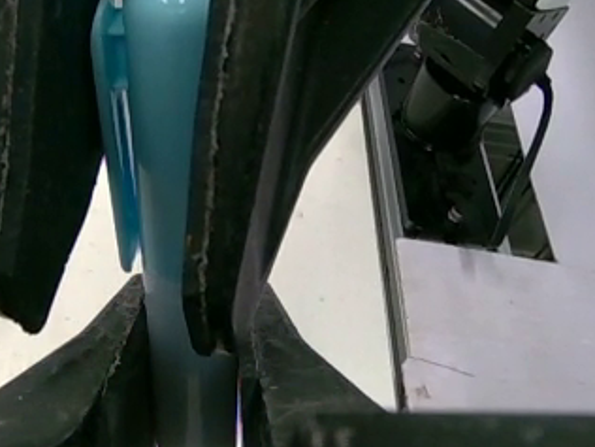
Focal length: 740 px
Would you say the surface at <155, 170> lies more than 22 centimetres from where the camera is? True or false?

False.

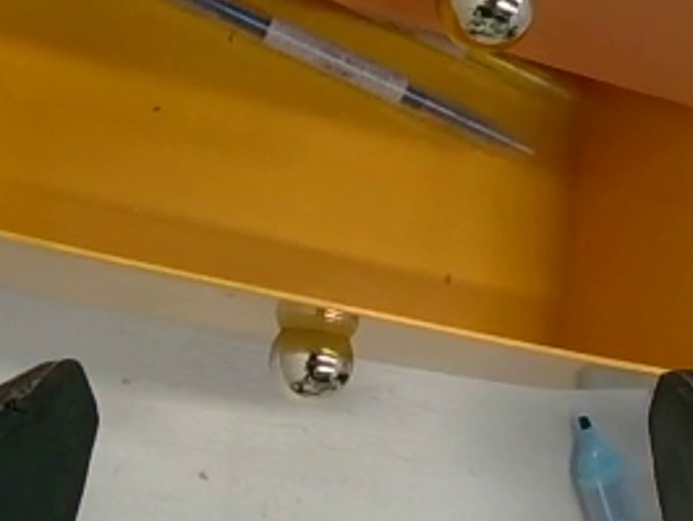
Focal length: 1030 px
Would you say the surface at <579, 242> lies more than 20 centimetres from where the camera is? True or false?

True.

